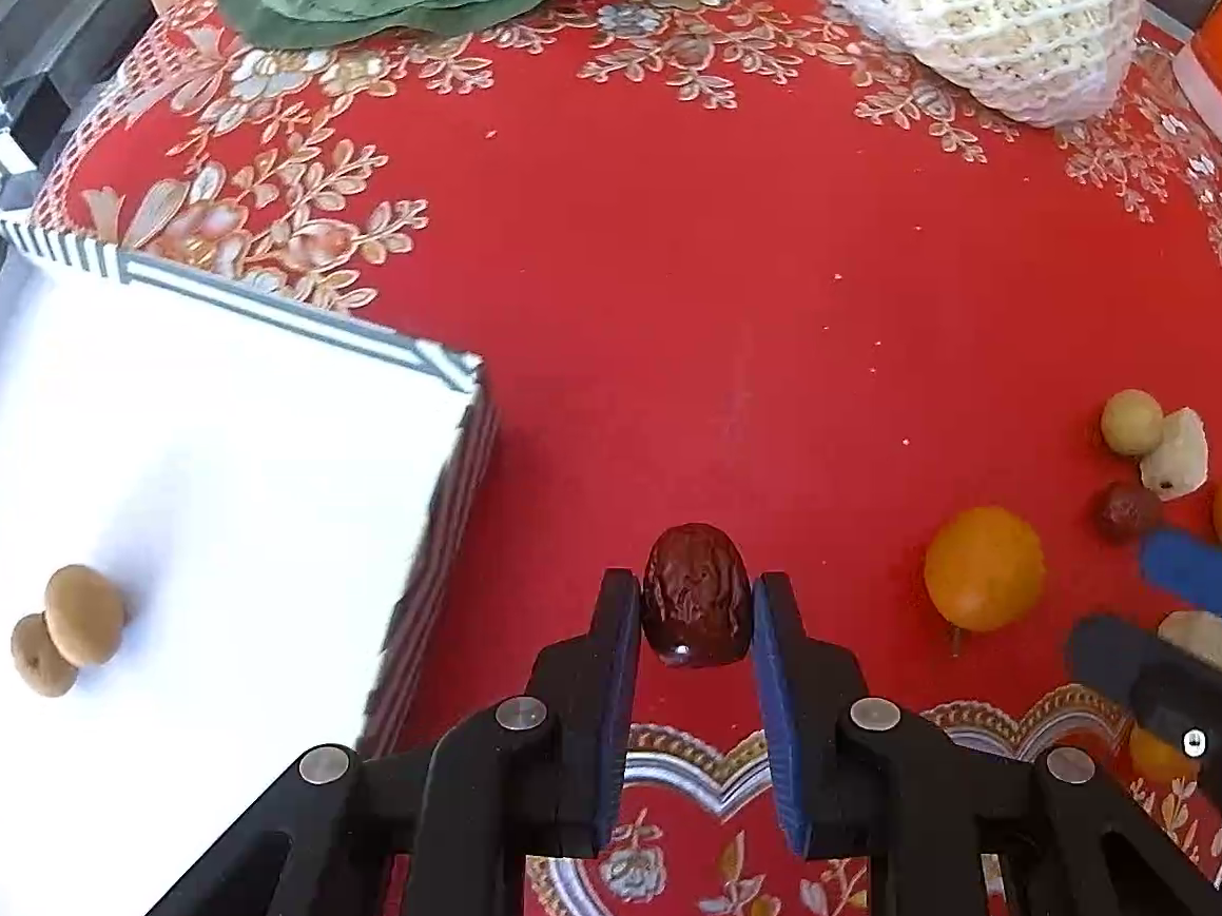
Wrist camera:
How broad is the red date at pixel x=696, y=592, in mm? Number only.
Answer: 20
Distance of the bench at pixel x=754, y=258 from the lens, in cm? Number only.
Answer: 19.6
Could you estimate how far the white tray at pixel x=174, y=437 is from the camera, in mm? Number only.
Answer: 146
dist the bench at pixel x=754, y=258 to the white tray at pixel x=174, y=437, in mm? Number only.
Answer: 186
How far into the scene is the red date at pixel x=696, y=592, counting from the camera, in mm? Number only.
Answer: 115
